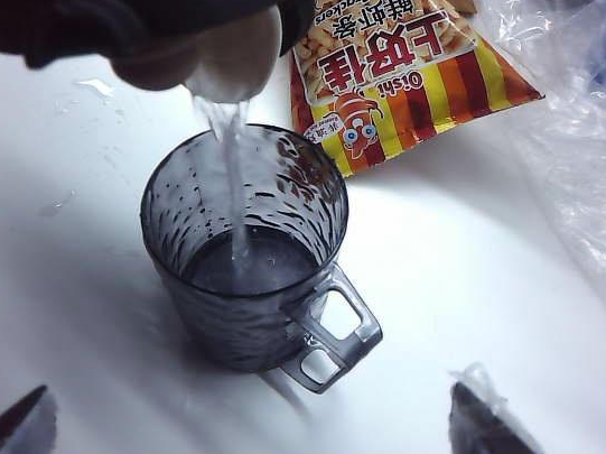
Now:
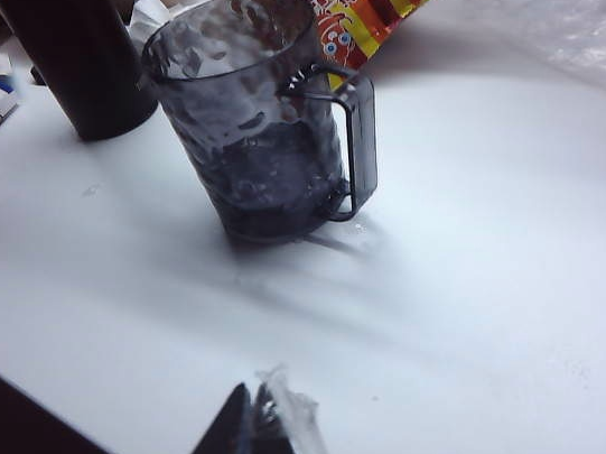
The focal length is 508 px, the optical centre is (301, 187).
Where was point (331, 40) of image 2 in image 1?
[354, 128]
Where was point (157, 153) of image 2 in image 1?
[134, 183]
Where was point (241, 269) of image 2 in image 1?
[189, 392]
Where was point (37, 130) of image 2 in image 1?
[4, 86]
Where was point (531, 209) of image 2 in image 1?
hidden
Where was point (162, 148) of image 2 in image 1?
[141, 178]
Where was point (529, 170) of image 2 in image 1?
[496, 373]
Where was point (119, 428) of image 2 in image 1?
out of view
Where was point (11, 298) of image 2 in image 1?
out of view
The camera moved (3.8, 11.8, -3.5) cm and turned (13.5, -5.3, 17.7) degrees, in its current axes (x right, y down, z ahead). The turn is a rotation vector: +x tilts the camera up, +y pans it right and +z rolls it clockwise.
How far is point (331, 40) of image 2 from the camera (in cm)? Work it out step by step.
Match in image 1: (354, 128)
Lens distortion: small
Without the rotation = (354, 128) rotated by (-13.5, 5.3, -17.7) degrees = (399, 226)
Disparity in y = 226 - 40 = 186 px
Pixels from centre = 226 - 187 = 39 px
Depth = (focal length * move down - pixels from centre * move ahead) / disparity = (508 * 11.8 - 39 * (-3.5)) / 186 = (5994.4 - (-136.5)) / 186 = 6130.9 / 186 = 33.0 cm
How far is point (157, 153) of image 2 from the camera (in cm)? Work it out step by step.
Match in image 1: (134, 183)
Lens distortion: small
Without the rotation = (134, 183) rotated by (-13.5, 5.3, -17.7) degrees = (204, 347)
Disparity in y = 347 - 153 = 194 px
Pixels from centre = 347 - 187 = 160 px
Depth = (focal length * move down - pixels from centre * move ahead) / disparity = (508 * 11.8 - 160 * (-3.5)) / 194 = (5994.4 - (-560)) / 194 = 6554.4 / 194 = 33.8 cm
